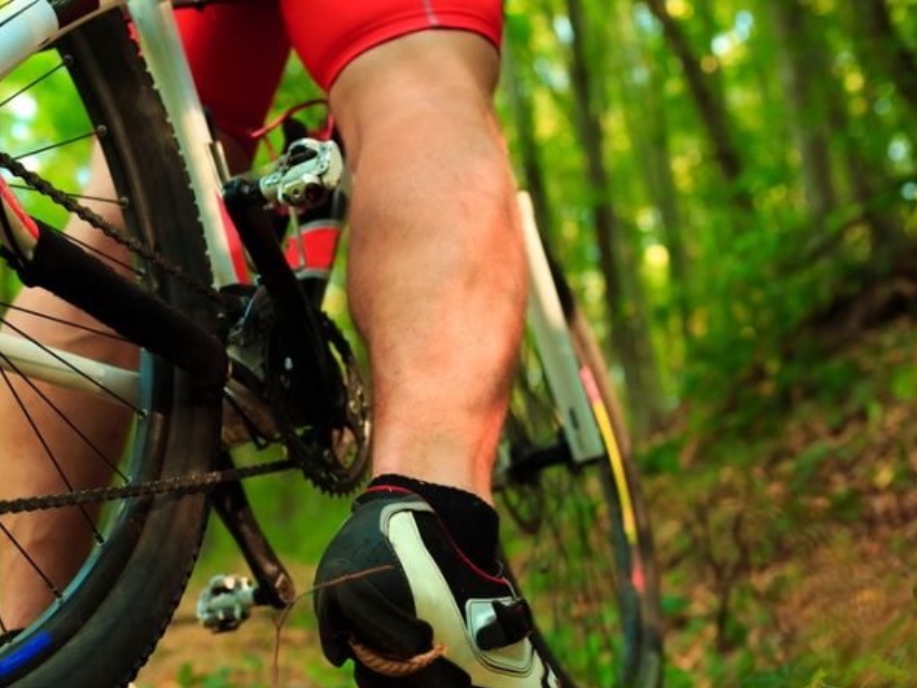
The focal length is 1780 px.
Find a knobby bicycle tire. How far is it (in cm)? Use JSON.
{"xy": [582, 538], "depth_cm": 185.4}
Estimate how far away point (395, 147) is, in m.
1.219
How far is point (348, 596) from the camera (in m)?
1.059
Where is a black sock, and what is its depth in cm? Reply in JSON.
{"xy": [455, 517], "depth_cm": 110.6}
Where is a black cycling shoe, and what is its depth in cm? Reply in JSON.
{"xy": [429, 617], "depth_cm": 106.3}
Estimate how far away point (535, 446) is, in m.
1.763
